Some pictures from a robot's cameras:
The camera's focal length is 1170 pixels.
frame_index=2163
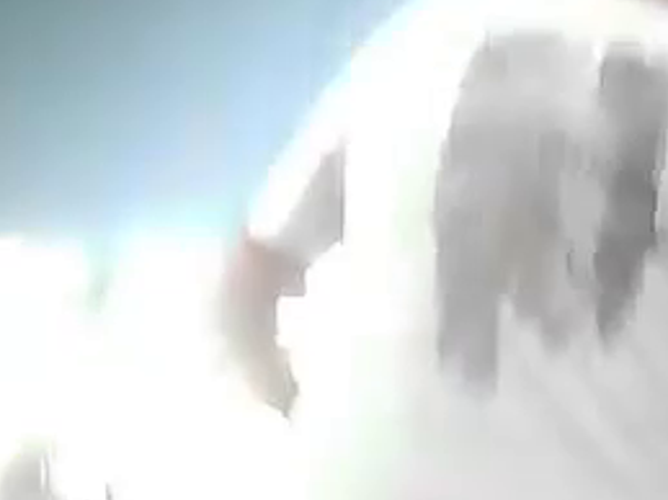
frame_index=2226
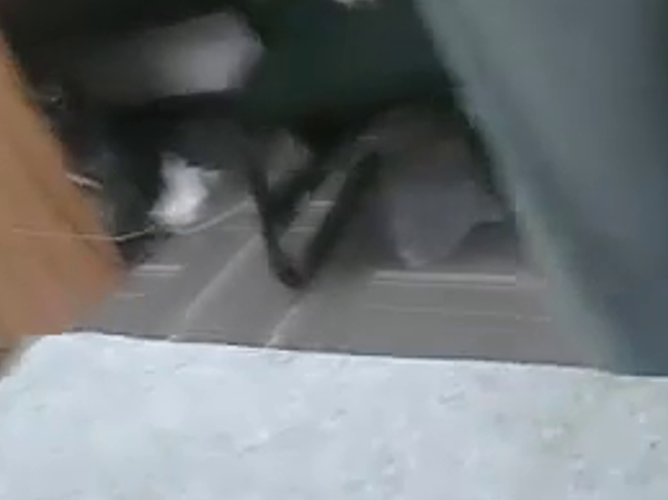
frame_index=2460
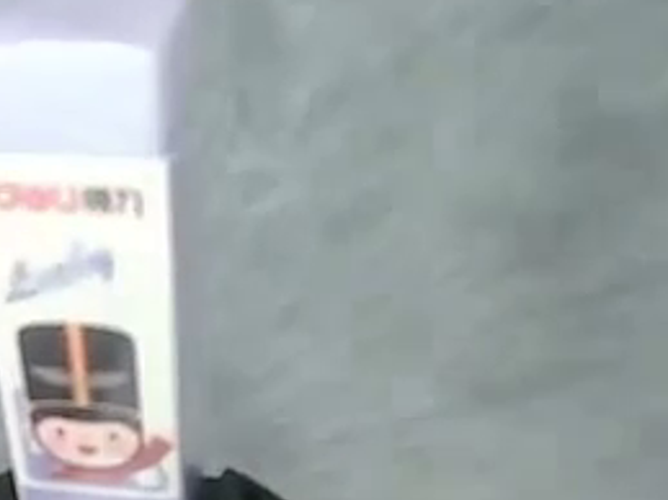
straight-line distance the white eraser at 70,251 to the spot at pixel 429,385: 0.12 m
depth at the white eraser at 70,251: 0.10 m
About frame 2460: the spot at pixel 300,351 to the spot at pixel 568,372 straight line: 0.05 m
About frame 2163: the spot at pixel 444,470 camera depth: 0.82 m
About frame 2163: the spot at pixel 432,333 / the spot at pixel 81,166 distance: 1.91 m
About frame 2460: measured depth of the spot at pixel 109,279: 0.10 m
